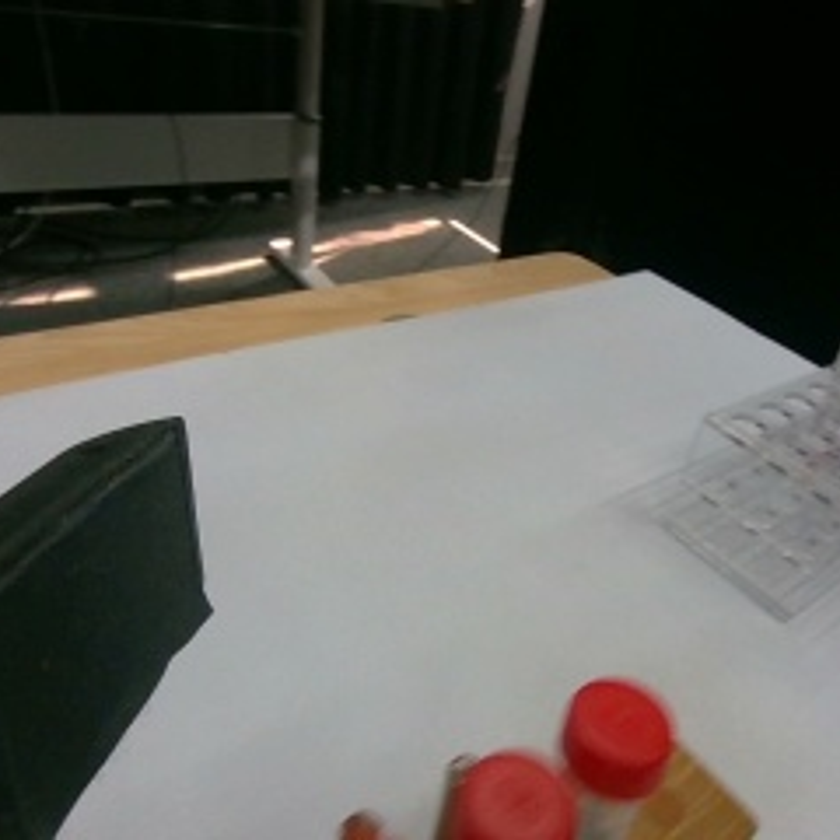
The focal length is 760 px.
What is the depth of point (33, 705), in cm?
5.8
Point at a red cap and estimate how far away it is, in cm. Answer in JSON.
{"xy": [621, 726], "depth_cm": 14.2}
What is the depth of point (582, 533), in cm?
38.6
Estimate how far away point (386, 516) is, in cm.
37.1
